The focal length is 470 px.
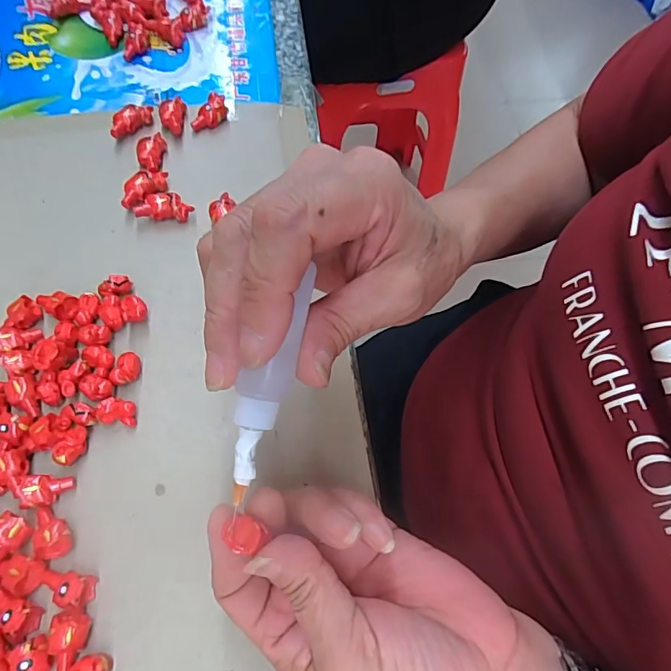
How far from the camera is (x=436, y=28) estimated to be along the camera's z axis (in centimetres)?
81.8

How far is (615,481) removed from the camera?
19.5cm

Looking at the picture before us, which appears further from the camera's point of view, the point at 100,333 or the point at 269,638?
the point at 100,333

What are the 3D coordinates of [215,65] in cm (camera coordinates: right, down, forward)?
(-10.2, -22.2, 40.2)

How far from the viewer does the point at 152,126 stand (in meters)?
0.36

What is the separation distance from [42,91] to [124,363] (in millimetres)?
267

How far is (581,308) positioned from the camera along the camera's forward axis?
0.716 ft

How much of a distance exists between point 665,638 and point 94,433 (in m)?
0.28

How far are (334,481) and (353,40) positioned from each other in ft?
2.49

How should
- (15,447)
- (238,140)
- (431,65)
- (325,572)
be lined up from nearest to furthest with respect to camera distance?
1. (325,572)
2. (15,447)
3. (238,140)
4. (431,65)

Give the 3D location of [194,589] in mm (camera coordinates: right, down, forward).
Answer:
(-71, 126, 216)

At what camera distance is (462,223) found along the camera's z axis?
0.751 ft

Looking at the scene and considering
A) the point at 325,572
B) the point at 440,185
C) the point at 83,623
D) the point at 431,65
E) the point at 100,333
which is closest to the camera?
the point at 325,572

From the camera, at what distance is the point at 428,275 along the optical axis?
0.602 ft

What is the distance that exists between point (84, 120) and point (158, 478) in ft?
0.94

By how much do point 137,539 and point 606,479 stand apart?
220 millimetres

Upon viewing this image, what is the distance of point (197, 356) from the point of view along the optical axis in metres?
0.27

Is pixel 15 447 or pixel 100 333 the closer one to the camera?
pixel 15 447

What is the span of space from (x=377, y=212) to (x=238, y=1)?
396 millimetres

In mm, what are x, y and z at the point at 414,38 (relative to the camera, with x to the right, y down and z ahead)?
(122, -476, 814)

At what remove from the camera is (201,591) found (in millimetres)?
216

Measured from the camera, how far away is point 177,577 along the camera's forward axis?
217mm
